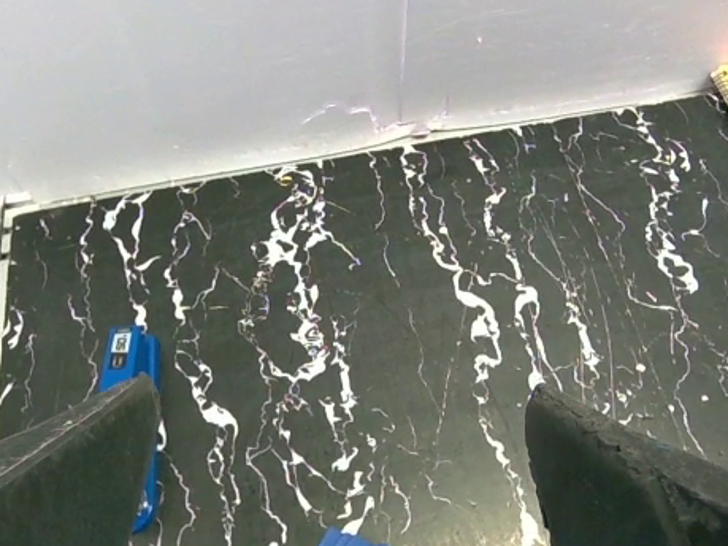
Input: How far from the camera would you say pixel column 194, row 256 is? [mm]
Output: It's roughly 541 mm from the lens.
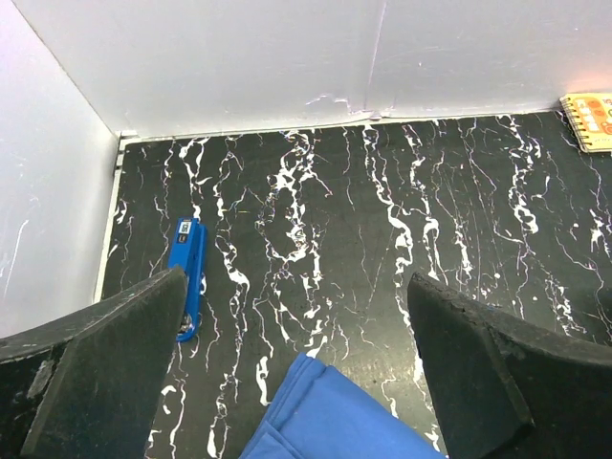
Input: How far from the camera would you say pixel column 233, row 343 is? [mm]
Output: It's roughly 441 mm from the lens.
